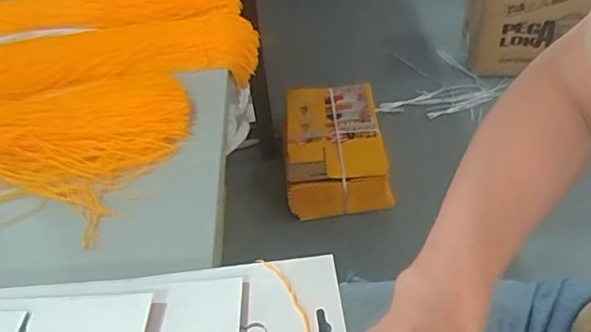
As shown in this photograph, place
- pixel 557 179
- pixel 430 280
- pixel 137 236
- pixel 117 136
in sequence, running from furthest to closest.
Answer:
pixel 117 136
pixel 137 236
pixel 557 179
pixel 430 280

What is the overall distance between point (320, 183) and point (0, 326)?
104.2 centimetres

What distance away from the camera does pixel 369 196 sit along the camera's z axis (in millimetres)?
1361

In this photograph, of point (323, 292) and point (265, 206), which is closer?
point (323, 292)

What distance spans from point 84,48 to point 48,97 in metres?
0.088

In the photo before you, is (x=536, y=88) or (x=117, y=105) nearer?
(x=536, y=88)

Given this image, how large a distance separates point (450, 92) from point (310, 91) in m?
0.475

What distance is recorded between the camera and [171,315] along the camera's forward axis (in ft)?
1.177

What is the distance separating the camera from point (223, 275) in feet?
1.247

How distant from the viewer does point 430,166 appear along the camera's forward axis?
146.5 centimetres

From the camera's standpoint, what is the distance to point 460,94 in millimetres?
1707

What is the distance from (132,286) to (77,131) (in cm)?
26.1

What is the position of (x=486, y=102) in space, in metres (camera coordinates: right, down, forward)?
(0.624, -0.207, 1.682)

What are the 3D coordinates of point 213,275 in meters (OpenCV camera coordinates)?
(-0.057, 0.078, 0.381)

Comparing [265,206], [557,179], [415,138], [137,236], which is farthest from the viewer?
[415,138]

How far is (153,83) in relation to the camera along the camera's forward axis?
632mm

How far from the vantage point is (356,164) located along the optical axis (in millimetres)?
1373

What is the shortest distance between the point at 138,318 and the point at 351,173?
40.64 inches

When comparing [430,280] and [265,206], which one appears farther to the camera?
[265,206]

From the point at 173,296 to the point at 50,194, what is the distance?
0.233 meters

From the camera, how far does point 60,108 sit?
60.3cm

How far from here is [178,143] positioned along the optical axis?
0.580 m

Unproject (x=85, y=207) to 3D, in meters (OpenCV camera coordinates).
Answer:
(-0.194, 0.040, 0.523)
